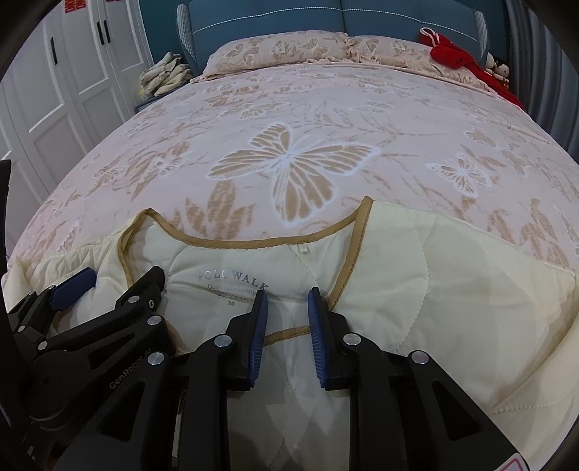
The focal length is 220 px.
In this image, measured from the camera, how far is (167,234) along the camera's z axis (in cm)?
14.8

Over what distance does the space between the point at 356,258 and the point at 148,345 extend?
0.345ft

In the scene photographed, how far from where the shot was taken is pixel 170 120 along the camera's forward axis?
1.217ft

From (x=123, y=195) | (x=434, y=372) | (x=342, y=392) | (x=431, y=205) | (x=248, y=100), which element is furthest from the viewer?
(x=248, y=100)

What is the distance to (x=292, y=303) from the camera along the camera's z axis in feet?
0.347

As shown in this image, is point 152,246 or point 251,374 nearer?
point 251,374

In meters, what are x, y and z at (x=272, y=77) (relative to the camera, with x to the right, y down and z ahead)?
(-0.051, -0.468, 0.506)

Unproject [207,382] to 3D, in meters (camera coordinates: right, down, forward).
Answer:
(-0.024, 0.041, 0.054)

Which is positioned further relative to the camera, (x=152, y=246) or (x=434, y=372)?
(x=152, y=246)

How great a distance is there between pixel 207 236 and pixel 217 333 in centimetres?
6.7

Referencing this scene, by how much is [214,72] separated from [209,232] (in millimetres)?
976

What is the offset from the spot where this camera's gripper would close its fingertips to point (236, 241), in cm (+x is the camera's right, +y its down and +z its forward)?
(-3.4, -3.8, 0.6)

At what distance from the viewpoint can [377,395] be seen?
0.163ft

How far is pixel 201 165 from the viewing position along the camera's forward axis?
8.11 inches

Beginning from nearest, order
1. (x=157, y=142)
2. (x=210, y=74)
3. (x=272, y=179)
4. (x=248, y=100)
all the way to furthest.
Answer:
1. (x=272, y=179)
2. (x=157, y=142)
3. (x=248, y=100)
4. (x=210, y=74)

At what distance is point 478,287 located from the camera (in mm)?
92

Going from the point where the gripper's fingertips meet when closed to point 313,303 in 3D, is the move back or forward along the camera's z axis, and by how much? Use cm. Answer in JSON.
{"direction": "back", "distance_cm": 3.2}

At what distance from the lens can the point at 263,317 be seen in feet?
0.321

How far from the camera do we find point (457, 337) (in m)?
0.079

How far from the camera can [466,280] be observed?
0.313ft

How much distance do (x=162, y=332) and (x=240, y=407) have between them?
0.047m

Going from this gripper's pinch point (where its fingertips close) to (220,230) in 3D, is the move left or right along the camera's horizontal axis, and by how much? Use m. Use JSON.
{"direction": "left", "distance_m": 0.047}

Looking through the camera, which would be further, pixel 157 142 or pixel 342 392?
pixel 157 142

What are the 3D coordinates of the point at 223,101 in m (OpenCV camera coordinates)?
(-0.138, -0.289, 0.377)

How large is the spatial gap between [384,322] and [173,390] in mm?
92

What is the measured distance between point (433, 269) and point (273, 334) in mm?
87

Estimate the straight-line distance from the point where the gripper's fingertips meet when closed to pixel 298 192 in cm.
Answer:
7.8
